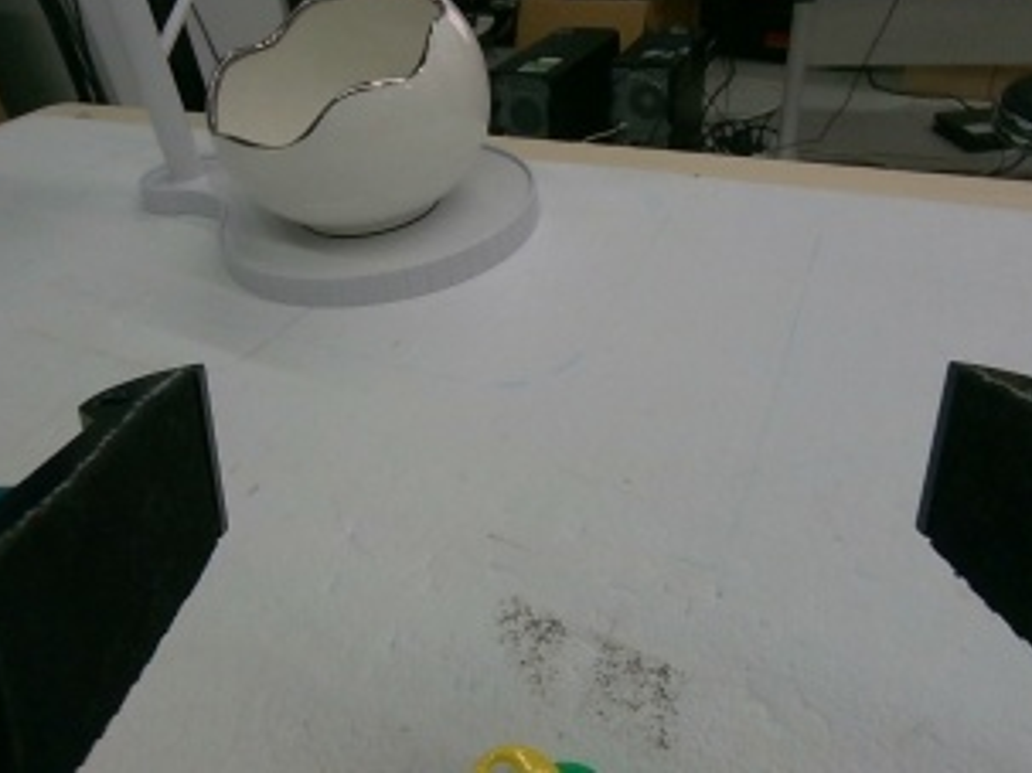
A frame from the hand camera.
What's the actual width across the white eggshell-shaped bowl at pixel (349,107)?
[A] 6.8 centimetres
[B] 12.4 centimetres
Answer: B
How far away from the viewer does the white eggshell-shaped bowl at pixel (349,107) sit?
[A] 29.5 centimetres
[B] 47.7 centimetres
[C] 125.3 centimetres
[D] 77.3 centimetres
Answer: A
